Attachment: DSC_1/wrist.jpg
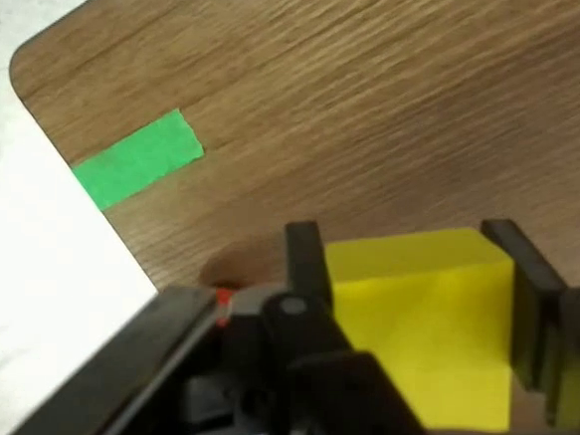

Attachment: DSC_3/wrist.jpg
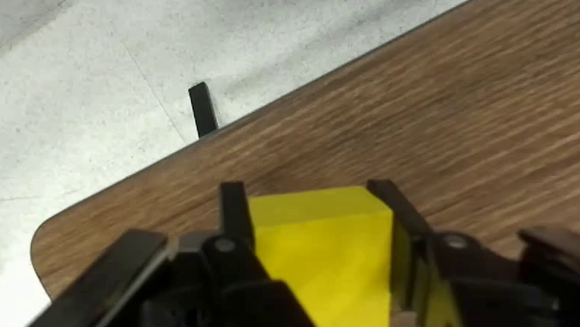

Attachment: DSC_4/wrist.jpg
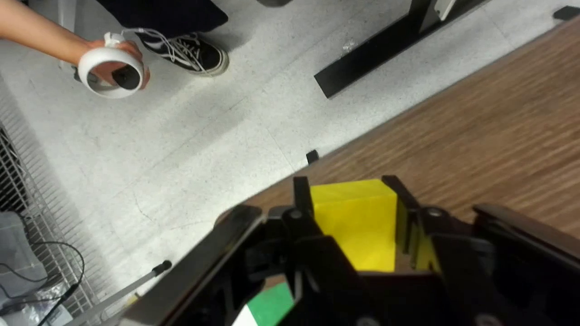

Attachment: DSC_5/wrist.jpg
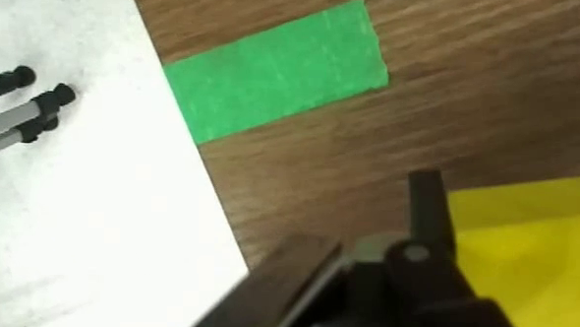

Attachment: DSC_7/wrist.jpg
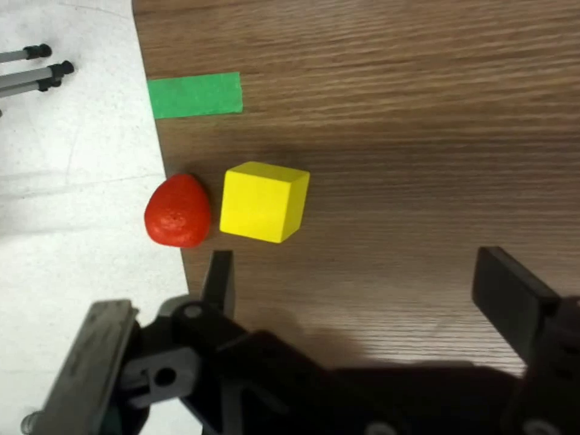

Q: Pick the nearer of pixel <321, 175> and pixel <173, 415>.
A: pixel <321, 175>
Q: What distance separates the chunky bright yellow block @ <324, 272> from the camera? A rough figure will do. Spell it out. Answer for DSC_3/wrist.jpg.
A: fifteen centimetres
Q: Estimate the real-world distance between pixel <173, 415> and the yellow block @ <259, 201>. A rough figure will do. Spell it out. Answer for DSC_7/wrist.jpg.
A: one hundred thirty centimetres
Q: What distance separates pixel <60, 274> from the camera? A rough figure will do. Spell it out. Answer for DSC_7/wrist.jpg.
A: one hundred twenty-two centimetres
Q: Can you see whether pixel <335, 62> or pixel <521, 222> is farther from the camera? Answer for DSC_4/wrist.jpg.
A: pixel <335, 62>
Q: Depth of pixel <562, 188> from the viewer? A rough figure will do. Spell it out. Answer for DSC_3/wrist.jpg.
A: twenty-one centimetres
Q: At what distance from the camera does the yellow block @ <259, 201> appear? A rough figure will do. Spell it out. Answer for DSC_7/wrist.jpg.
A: twenty-six centimetres
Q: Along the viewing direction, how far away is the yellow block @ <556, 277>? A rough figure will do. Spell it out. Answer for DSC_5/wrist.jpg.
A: fourteen centimetres
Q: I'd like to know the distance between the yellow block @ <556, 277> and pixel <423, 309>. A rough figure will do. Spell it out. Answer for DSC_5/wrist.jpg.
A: five centimetres
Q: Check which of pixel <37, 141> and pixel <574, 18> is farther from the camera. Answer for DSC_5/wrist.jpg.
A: pixel <37, 141>
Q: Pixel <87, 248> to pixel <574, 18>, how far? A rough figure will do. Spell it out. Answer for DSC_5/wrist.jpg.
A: one hundred one centimetres
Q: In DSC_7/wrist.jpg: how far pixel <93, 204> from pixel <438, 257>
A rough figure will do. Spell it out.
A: one hundred two centimetres
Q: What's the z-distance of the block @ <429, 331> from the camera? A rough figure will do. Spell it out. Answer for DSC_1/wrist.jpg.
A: fourteen centimetres
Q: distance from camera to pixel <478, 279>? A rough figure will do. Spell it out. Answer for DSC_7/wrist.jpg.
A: sixteen centimetres
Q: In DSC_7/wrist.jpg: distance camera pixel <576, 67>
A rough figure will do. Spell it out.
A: twenty-four centimetres
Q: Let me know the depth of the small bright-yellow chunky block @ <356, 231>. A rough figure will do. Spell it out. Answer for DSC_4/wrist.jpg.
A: fourteen centimetres
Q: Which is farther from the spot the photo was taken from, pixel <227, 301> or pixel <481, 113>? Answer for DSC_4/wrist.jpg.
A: pixel <481, 113>
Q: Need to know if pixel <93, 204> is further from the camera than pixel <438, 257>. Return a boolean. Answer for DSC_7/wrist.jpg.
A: true
